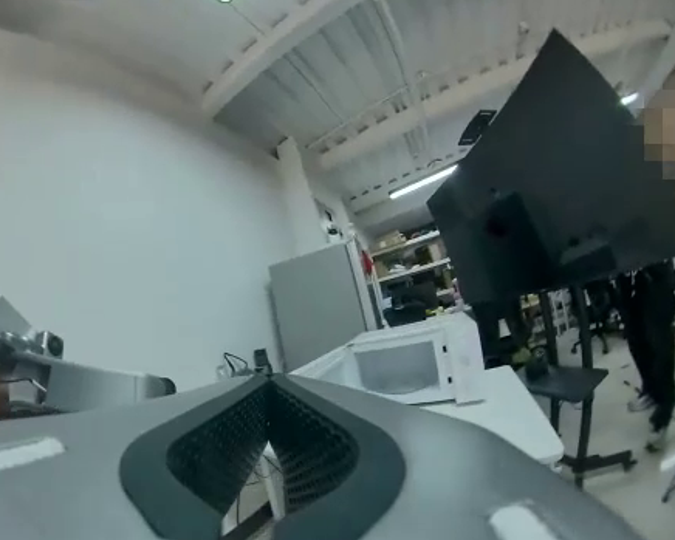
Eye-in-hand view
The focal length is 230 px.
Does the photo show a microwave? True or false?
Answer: true
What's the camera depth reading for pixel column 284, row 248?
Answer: 5.9 ft
